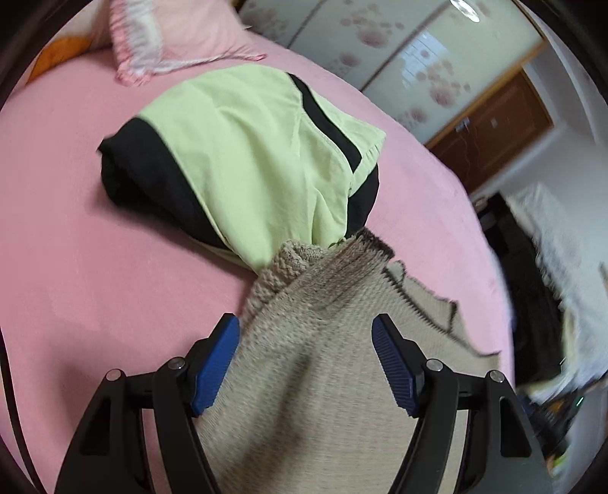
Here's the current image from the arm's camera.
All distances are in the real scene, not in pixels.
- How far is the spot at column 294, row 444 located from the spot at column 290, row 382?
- 52 millimetres
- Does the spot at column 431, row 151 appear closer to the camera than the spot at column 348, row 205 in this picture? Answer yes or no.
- no
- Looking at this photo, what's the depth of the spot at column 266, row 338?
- 165 millimetres
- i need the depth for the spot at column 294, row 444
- 135 millimetres
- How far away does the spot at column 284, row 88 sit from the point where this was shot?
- 273 millimetres
